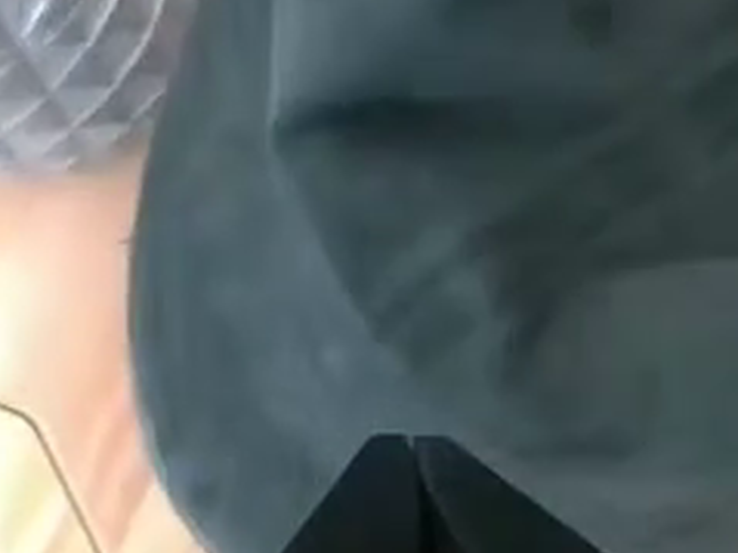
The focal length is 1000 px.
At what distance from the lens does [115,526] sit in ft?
0.92

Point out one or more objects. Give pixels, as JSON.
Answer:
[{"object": "hat", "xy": [717, 118]}]

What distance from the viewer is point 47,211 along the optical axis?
294mm

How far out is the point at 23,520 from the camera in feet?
0.96

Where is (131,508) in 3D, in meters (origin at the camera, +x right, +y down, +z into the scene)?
(-0.068, 0.066, 0.280)

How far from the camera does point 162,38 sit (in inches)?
10.08

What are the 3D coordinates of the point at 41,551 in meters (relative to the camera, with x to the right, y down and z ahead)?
(-0.098, 0.082, 0.290)

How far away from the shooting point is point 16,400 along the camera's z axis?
296 mm

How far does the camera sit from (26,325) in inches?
11.63

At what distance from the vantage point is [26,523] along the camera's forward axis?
0.960 ft

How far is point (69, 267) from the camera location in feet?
0.95
